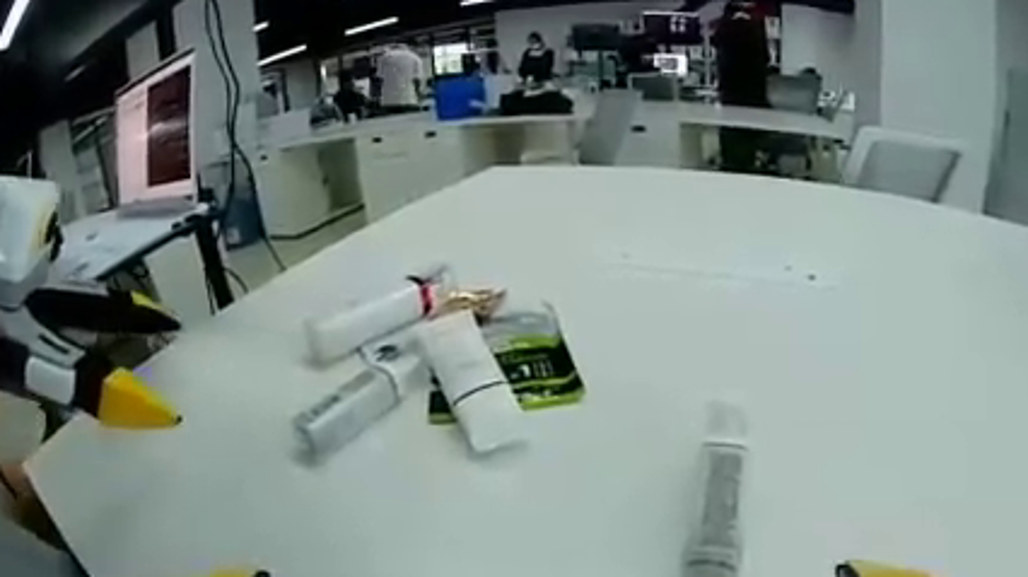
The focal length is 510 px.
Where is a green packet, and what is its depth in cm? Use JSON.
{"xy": [527, 346], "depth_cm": 44.2}
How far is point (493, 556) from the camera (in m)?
0.261
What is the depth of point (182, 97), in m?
0.527
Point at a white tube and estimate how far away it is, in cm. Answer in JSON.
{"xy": [486, 406], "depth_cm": 33.8}
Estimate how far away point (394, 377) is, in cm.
38.6
